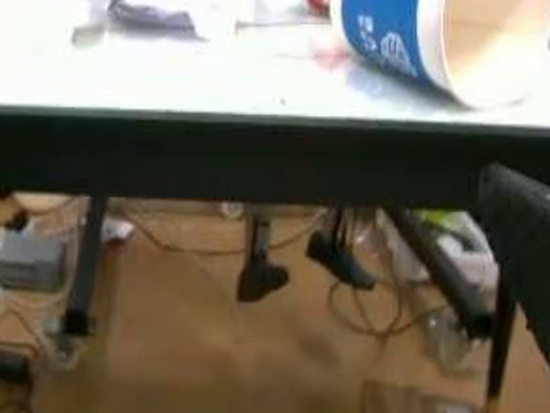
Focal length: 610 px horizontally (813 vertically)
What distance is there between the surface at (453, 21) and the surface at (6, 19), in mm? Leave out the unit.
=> 309
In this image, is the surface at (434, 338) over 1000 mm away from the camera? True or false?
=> True.
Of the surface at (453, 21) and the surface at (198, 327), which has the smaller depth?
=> surface at (453, 21)
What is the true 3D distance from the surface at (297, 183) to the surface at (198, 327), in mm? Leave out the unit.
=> 1313
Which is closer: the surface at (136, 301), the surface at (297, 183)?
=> surface at (297, 183)
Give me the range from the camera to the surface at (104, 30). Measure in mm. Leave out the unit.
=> 453
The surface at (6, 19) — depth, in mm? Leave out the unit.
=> 429
